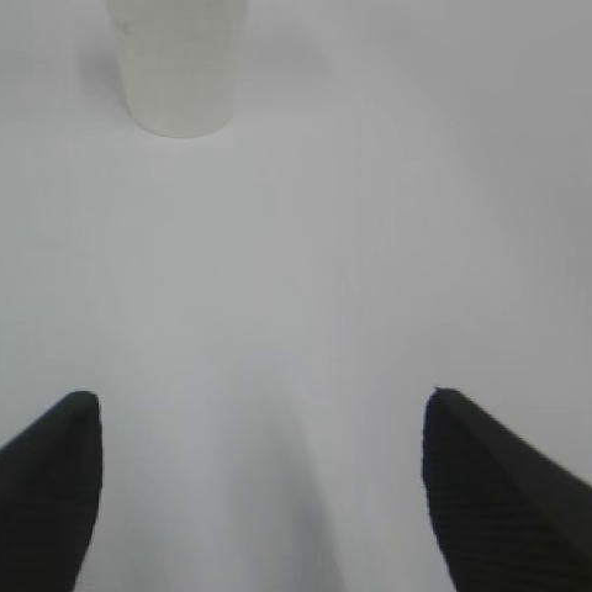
1. Report the horizontal and vertical correction that brings the gripper in line with the matt white paper cup. [millimeters] No need to be exact.
left 35, up 71
